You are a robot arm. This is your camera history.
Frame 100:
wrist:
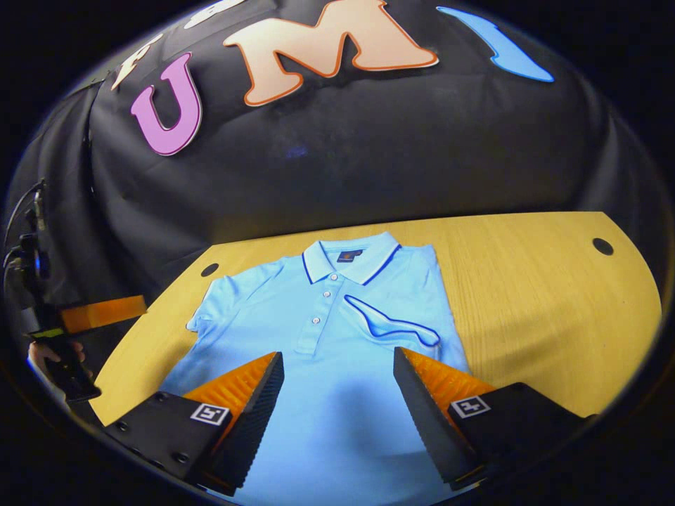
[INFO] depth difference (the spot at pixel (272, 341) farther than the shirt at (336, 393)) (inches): 3.1
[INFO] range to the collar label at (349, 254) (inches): 15.3
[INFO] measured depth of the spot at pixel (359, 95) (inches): 11.2
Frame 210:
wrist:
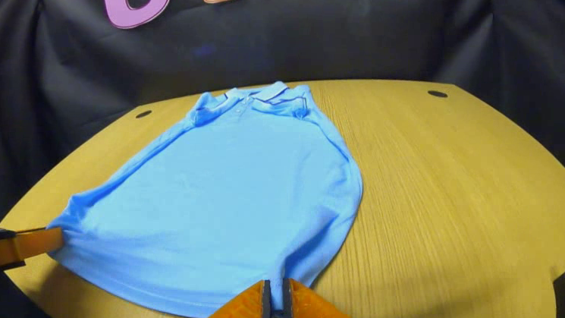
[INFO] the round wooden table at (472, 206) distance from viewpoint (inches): 8.1
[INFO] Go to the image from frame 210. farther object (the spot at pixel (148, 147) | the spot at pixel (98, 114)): spot at pixel (98, 114)
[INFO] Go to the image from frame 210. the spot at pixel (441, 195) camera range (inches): 9.0
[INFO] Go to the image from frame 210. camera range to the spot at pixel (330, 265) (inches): 6.9
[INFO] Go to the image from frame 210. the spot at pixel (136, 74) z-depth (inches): 26.6
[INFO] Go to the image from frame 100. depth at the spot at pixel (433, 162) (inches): 13.2
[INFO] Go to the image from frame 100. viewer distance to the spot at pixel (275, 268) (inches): 16.2
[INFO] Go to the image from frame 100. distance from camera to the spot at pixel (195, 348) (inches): 10.7
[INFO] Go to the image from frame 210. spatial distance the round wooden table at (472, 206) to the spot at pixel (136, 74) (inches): 36.7
